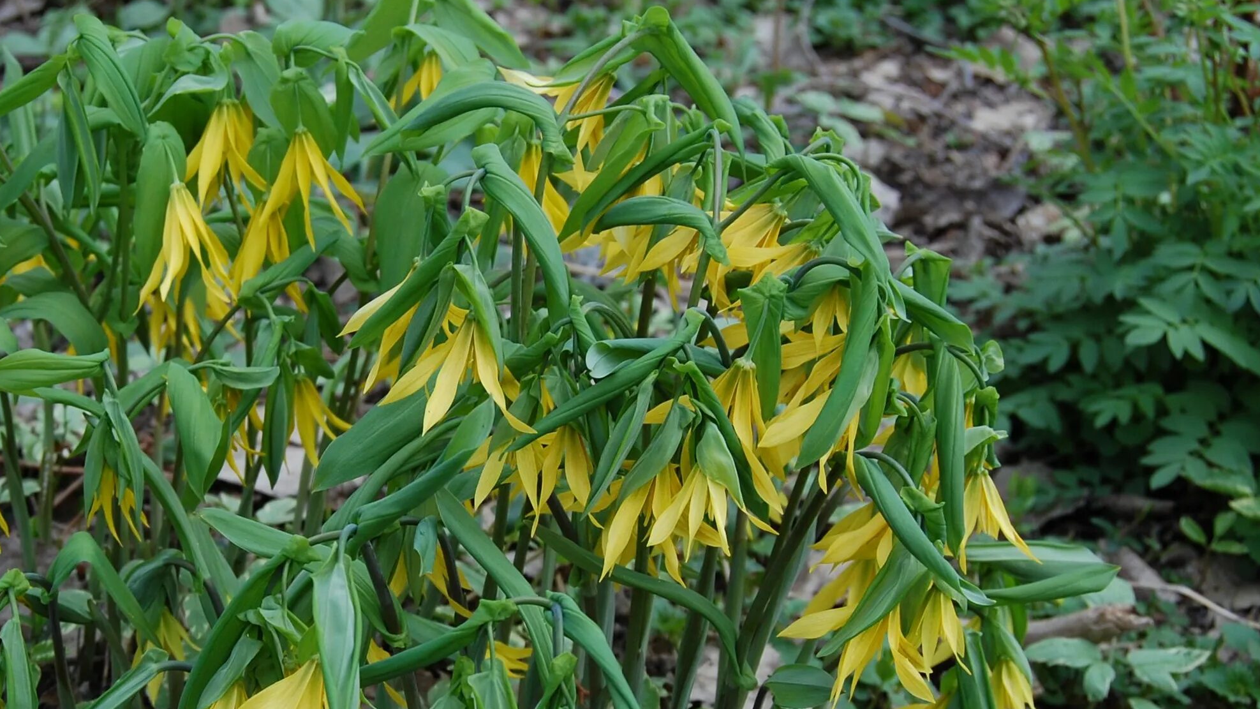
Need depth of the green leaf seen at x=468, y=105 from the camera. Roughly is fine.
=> Around 88 cm.
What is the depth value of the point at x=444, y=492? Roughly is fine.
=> Around 88 cm.
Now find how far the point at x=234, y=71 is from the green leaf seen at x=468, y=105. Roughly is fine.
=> Around 14 cm.
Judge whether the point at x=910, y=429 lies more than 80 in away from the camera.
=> No.
